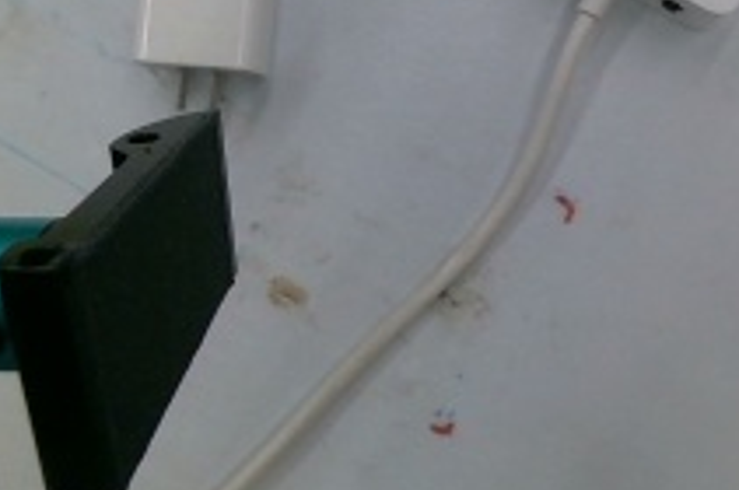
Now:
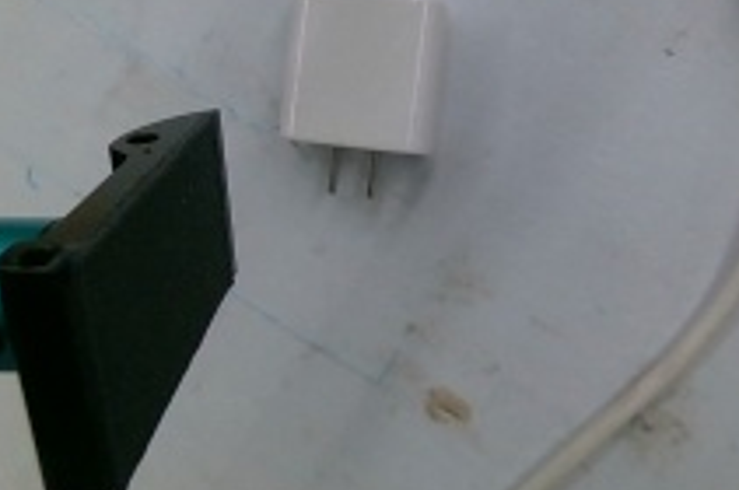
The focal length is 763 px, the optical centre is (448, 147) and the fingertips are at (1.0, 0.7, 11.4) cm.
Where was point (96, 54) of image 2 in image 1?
out of view
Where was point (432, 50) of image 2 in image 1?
out of view
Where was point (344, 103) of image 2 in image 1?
[187, 30]
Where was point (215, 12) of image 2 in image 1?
out of view
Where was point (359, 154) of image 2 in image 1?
[204, 75]
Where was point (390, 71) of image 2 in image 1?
[225, 3]
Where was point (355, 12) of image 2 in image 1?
out of view
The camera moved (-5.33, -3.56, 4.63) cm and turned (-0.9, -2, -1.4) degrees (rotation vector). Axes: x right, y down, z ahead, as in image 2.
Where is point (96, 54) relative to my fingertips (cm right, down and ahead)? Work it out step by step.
Match in image 1: out of view, so can't triangulate
Estimated depth ≈ 26.6 cm
Right of the camera = (x − centre x) × depth / focal length = (96 − 448) × 26.6 / 763 = -12.3 cm
Down from the camera = (y − centre y) × depth / focal length = (54 − 147) × 26.6 / 763 = -3.2 cm
From the fingertips = (right, down, depth) − fingertips = (-12.3, -3.2, 26.6) − (1.0, 0.7, 11.4) = (-13.3, -3.9, 15.2) cm
Is that point where the fingertips would close? no
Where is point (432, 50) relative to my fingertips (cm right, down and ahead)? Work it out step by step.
Match in image 1: out of view, so can't triangulate
Estimated depth ≈ 23.7 cm
Right of the camera = (x − centre x) × depth / focal length = (432 − 448) × 23.7 / 763 = -0.5 cm
Down from the camera = (y − centre y) × depth / focal length = (50 − 147) × 23.7 / 763 = -3.0 cm
From the fingertips = (right, down, depth) − fingertips = (-0.5, -3.0, 23.7) − (1.0, 0.7, 11.4) = (-1.5, -3.7, 12.3) cm
Is that point where the fingertips would close? no
